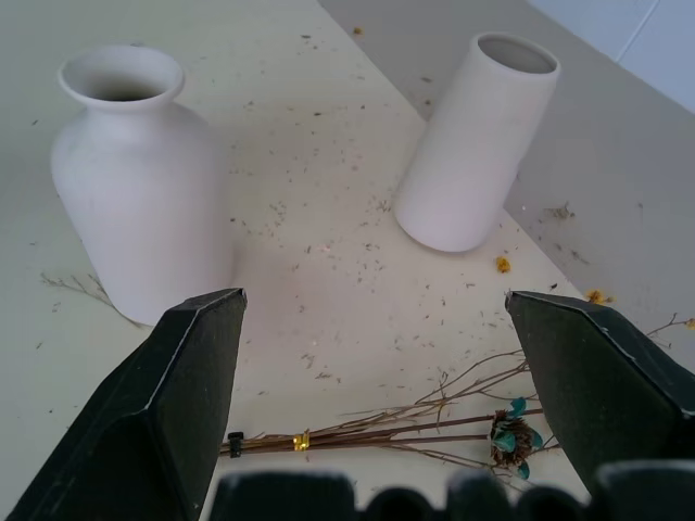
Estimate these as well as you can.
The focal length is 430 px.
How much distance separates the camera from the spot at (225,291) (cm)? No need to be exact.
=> Roughly 10cm
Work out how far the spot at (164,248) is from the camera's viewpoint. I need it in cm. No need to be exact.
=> Roughly 20cm
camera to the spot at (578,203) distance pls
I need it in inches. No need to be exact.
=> Roughly 16in
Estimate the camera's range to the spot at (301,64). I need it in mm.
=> Roughly 480mm
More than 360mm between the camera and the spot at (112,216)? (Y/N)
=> N
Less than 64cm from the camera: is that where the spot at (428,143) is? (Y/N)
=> Y
